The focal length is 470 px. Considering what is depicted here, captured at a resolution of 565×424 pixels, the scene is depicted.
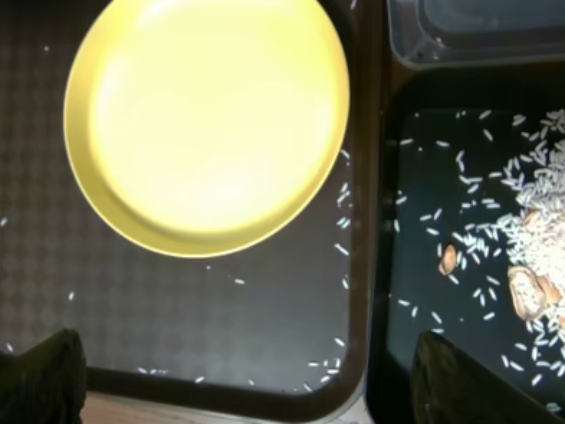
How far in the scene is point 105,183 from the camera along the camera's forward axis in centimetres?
30.5

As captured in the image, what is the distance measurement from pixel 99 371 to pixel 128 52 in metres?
0.216

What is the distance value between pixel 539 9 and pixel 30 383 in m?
0.289

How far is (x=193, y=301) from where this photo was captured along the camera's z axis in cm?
29.4

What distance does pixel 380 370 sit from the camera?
0.873ft

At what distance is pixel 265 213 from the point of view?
286mm

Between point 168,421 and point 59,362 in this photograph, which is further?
point 168,421

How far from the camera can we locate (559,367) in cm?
25.4

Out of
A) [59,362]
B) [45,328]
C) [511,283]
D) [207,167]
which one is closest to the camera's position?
[59,362]

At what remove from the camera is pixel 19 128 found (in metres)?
0.325

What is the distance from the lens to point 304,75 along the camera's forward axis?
0.928 ft

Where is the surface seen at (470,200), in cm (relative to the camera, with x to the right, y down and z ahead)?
(10.3, -0.7, 26.5)

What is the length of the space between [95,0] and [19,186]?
0.144 meters

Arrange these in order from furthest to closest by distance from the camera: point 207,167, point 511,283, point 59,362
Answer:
point 207,167 → point 511,283 → point 59,362

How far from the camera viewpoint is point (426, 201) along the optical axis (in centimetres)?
27.0

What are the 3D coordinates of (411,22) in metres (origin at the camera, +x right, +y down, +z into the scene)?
(0.074, -0.109, 0.272)

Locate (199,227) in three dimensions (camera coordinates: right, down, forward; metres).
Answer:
(-0.054, 0.010, 0.294)

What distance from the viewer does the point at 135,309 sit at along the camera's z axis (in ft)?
0.989

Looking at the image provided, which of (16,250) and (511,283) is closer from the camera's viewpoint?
(511,283)

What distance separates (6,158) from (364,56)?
26.1 cm

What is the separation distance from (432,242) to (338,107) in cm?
9.3

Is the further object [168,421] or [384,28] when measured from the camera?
[168,421]

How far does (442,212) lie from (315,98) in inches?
3.85
